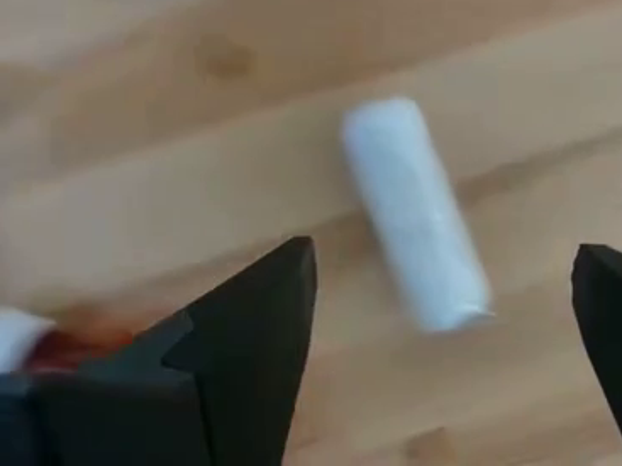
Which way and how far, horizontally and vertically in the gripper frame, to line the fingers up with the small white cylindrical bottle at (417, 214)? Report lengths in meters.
left by 0.003 m / down by 0.023 m
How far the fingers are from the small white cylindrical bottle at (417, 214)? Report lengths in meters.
0.077 m
